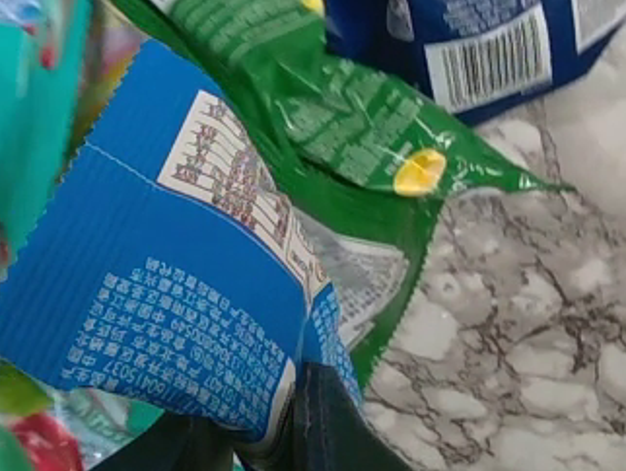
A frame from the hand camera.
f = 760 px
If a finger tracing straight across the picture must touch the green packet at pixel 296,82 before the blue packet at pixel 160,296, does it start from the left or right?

Right

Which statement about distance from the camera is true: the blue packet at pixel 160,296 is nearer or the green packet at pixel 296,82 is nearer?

The blue packet is nearer

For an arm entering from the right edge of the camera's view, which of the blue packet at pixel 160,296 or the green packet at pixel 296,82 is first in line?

The green packet

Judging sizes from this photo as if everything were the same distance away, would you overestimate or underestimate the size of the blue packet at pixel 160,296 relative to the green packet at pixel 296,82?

Overestimate

